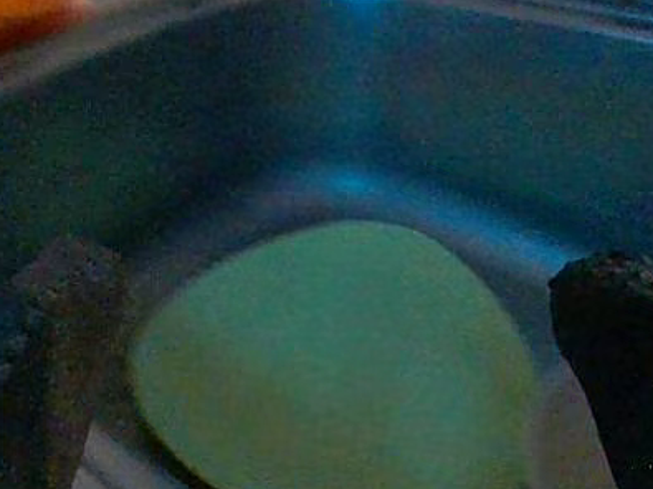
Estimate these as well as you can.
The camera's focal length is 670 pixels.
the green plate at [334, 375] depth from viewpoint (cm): 37.7
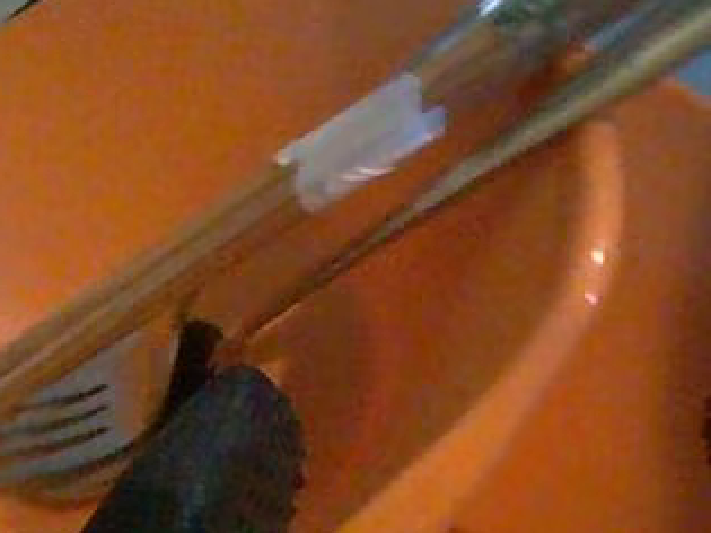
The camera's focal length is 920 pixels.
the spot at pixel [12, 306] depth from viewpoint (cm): 20.5
